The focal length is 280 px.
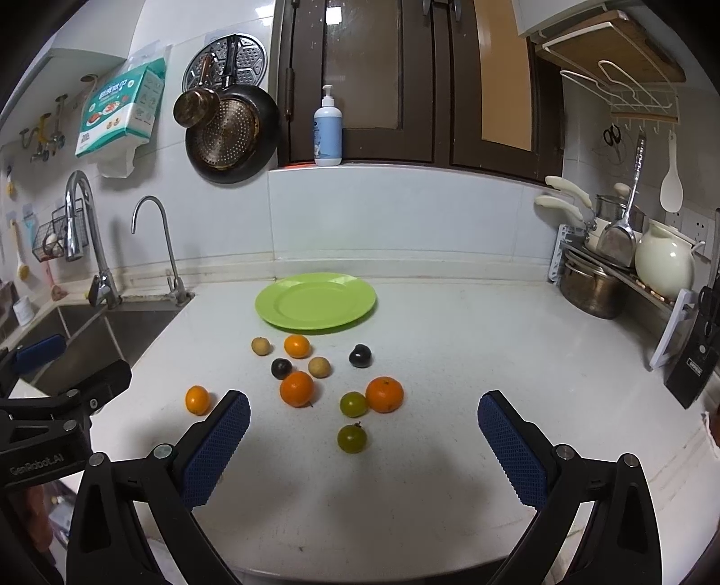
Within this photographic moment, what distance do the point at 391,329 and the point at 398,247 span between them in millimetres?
238

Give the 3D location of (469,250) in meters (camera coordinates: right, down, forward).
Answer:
(0.248, -0.137, 0.610)

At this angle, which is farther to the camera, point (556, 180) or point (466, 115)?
point (466, 115)

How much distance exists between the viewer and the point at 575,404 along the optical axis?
27.4 centimetres

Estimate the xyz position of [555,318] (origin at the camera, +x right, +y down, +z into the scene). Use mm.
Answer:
(391, 19, 469)

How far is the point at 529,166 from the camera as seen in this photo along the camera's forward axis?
56.2 cm

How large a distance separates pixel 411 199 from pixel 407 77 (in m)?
0.310

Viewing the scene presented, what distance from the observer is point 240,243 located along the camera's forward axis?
22.76 inches

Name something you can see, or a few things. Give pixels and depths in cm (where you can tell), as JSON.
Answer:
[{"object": "knife block", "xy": [695, 356]}, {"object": "white jug", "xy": [662, 263]}, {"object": "empty green plate", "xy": [316, 300], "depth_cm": 50.8}]

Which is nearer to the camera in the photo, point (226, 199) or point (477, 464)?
point (477, 464)

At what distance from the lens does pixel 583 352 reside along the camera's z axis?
14.54 inches

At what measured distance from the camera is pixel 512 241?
1.963 feet

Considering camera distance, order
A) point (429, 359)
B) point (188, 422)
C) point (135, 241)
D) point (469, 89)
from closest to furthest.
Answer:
point (188, 422) < point (429, 359) < point (469, 89) < point (135, 241)

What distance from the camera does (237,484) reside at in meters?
0.198

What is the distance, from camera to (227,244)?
57.7cm

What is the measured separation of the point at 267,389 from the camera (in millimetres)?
315

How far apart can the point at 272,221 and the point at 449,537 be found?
2.004 feet

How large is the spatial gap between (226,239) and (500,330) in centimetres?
60.2
